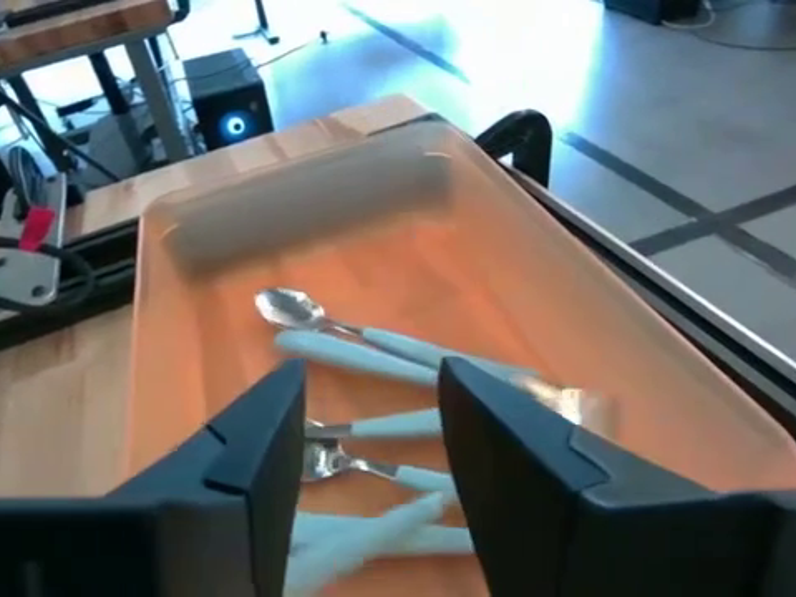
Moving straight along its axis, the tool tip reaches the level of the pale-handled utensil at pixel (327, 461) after nine centimetres.
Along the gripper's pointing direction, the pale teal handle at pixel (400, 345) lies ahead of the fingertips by fourteen centimetres.
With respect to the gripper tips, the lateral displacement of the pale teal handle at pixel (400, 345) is two centimetres to the right.
